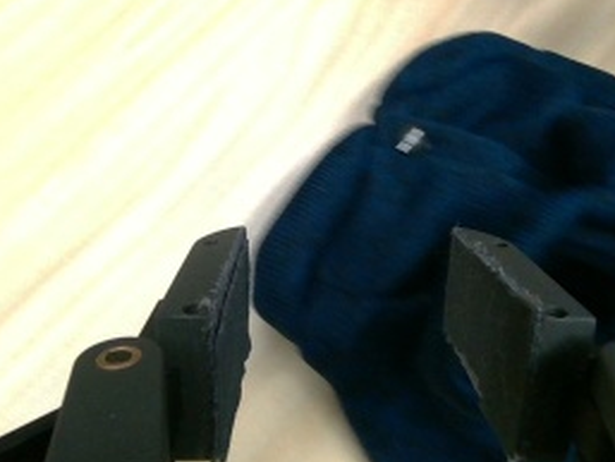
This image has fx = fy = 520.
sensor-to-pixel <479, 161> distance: 18.7 cm.
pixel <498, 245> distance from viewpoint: 9.4 cm.
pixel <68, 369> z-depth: 17.9 cm.
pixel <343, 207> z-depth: 18.7 cm.
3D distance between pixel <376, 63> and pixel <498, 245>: 16.1 cm.
